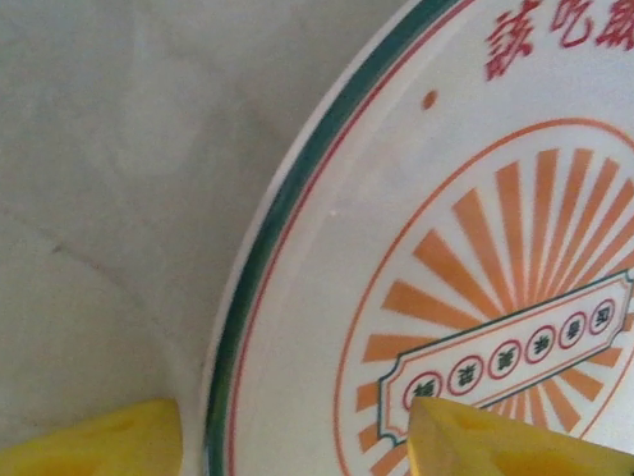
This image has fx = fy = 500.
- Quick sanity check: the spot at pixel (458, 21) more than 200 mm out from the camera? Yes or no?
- no
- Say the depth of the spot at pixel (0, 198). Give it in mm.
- 67 mm
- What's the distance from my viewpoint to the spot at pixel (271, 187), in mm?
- 86 mm
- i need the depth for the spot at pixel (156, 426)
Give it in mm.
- 77 mm
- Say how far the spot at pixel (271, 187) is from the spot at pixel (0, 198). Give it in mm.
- 41 mm
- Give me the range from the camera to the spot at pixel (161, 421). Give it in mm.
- 79 mm
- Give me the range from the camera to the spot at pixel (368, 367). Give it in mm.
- 107 mm
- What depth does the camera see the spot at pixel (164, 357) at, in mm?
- 88 mm
